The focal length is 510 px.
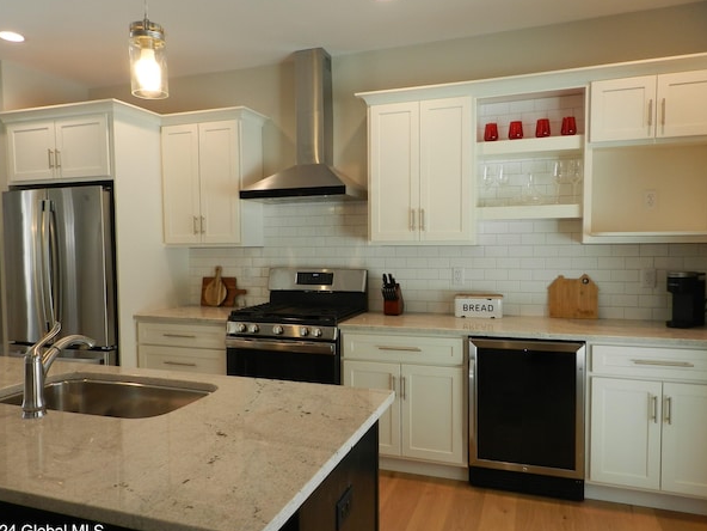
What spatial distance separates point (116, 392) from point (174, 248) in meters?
2.39

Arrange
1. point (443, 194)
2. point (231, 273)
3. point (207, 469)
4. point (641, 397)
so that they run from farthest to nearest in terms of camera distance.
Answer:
point (231, 273)
point (443, 194)
point (641, 397)
point (207, 469)

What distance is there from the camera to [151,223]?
383cm

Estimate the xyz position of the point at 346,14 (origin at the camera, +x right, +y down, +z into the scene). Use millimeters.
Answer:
(-39, -1489, 3073)

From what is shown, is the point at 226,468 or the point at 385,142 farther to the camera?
the point at 385,142

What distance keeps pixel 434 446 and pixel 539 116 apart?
2.16 meters

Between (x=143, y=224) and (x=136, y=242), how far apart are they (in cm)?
15

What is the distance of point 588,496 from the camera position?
2.85m

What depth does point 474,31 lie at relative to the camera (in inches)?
132

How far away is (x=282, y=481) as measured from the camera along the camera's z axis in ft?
3.49

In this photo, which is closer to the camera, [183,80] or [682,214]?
[682,214]

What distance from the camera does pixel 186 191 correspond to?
3.85 m

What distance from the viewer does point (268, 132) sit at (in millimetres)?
3976

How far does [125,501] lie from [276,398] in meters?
0.67

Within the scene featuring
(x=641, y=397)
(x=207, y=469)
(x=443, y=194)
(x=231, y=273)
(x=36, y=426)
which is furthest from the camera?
(x=231, y=273)

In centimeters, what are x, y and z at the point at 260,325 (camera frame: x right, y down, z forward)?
(-59, 39, 328)

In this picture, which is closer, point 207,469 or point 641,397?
point 207,469

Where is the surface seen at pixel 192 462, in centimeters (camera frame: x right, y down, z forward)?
(-37, 45, 116)

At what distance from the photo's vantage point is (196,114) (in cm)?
378

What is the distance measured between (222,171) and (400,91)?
4.63 feet

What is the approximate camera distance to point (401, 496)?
291cm

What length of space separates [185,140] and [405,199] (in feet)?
5.71

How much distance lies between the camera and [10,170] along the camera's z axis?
3737mm
